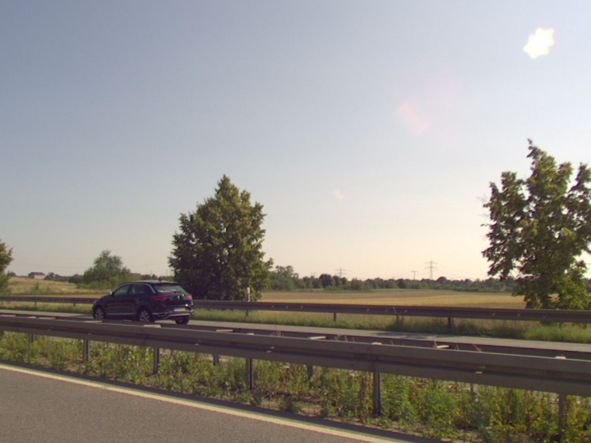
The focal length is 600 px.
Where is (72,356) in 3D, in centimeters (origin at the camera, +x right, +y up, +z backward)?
(-432, -254, -1114)

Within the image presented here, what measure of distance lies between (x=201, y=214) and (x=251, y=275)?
4203mm

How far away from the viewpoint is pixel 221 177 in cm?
3068

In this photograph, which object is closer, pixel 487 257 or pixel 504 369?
pixel 504 369

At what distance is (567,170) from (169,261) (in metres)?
18.2

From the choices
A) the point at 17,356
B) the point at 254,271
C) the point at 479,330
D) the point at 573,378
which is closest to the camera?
the point at 573,378

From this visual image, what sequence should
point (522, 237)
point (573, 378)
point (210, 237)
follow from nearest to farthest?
point (573, 378)
point (522, 237)
point (210, 237)

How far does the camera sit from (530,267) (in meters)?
21.4

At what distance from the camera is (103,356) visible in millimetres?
11340

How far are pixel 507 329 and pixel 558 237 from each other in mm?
5140

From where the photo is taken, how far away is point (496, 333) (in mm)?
16355

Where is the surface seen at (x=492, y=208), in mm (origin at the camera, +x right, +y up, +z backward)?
(6775, 420, -21239)

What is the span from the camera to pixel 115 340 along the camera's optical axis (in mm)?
9308

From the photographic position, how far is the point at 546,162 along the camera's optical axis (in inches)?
781

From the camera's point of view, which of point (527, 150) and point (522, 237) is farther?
point (527, 150)

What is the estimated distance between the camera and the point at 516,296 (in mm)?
20081

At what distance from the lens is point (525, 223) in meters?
18.4

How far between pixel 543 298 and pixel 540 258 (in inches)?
53.2

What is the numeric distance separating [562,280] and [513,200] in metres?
2.84

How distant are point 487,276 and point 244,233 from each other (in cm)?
1251

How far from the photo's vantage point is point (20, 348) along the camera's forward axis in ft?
40.2

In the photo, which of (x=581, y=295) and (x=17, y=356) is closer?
(x=17, y=356)

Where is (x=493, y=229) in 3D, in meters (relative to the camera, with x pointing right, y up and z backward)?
(6.79, -0.30, -21.14)
